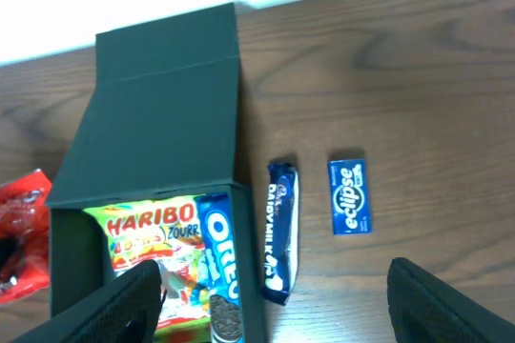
**Shifting my gaze from the red packet located at (9, 210) to the blue packet located at (282, 199) in this shot, do my eyes move left or right?
Options: left | right**
right

**If a tag for the gripper must sit beside it facing the red packet located at (9, 210), should it go on the gripper's left or right side?
Options: right | left**
left

